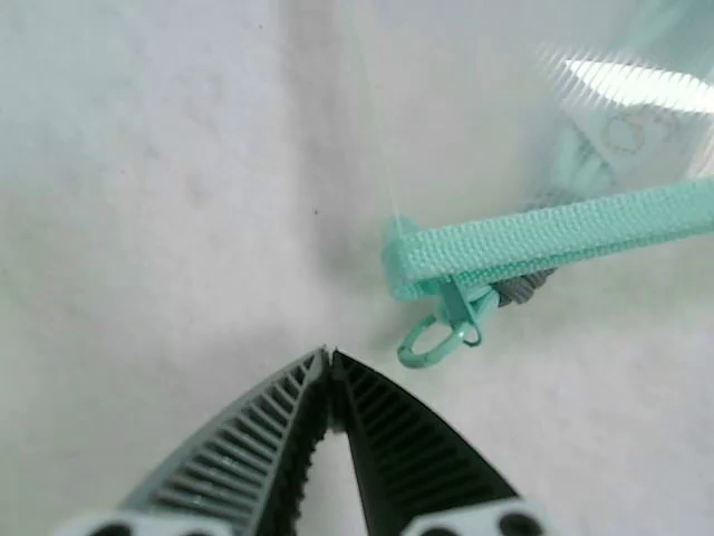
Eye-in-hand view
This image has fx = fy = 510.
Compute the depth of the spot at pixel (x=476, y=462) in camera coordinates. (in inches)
3.5 in
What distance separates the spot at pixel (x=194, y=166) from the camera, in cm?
15.9 cm
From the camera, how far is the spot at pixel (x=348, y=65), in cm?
16.0 cm
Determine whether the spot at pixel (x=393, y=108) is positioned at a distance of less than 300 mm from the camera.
Yes
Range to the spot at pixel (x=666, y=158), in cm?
16.4 cm
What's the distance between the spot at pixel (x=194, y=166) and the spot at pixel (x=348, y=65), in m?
0.058 m
